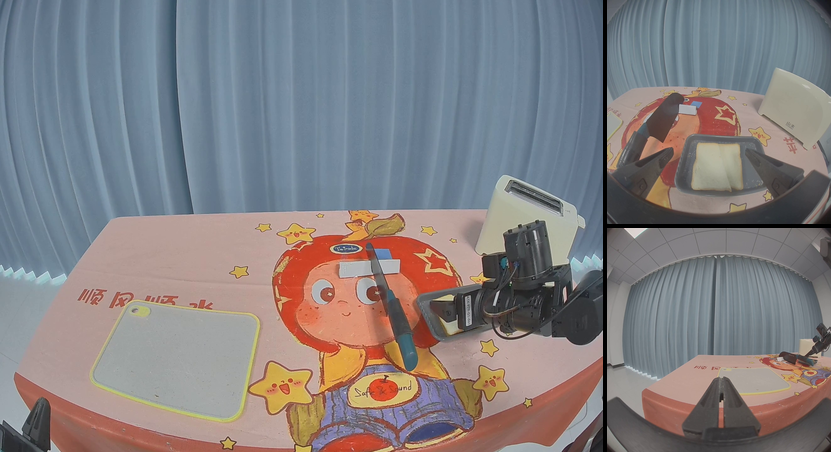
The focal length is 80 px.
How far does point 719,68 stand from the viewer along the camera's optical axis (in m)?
0.78

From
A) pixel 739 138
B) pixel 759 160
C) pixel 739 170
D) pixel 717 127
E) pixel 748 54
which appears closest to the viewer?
pixel 759 160

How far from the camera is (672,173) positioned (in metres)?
0.09

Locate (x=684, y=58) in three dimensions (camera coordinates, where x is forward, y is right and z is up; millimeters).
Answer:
(708, -386, 629)

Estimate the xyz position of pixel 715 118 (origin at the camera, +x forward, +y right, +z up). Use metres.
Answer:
(0.217, -0.008, -0.020)

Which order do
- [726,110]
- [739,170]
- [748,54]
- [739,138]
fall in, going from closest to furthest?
1. [739,170]
2. [739,138]
3. [726,110]
4. [748,54]

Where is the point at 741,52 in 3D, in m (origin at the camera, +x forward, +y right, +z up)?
(0.675, 0.252, 0.622)

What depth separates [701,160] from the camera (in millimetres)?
106

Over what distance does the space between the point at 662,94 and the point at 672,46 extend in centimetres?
77.8

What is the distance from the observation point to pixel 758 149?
5.69 inches

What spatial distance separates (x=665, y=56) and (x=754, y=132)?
110.5 cm

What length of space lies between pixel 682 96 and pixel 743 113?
0.21 metres

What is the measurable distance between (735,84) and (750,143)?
840mm

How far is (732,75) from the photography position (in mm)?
816

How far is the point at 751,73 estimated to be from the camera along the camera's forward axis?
0.79 meters

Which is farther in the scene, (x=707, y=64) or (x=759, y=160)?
(x=707, y=64)

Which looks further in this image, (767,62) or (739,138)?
(767,62)

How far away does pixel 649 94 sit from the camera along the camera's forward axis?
319mm

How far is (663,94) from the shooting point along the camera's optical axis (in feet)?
1.06

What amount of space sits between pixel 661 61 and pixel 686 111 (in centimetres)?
101.1

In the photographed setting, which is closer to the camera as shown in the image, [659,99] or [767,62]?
[659,99]

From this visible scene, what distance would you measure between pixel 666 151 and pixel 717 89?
383 millimetres

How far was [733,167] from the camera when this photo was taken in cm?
10.3
